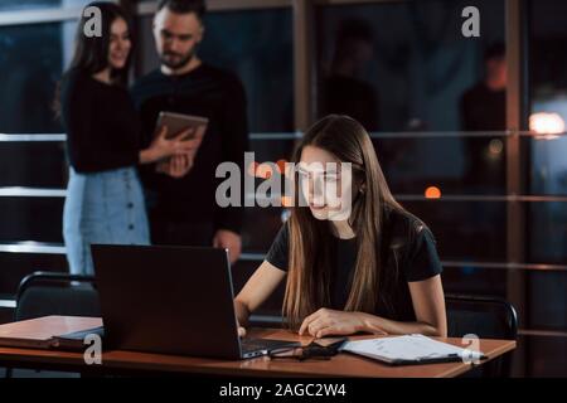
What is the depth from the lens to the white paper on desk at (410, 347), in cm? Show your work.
Edges: (344, 352), (457, 346)
Actual span across the line of sight: about 25.4 cm
Span in the image = sqrt((457 - 344)^2 + (352 - 346)^2) = 113 px
Focal length: about 1960 px
Depth = focal length * actual span / span in the image = 1960 * 25.4 / 113 = 440.6 cm
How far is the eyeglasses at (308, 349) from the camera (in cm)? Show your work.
Edges: (268, 353), (341, 346)
Actual span across the line of sight: about 16.7 cm
Span in the image = sqrt((341 - 268)^2 + (353 - 346)^2) = 73 px
Depth = focal length * actual span / span in the image = 1960 * 16.7 / 73 = 448.4 cm
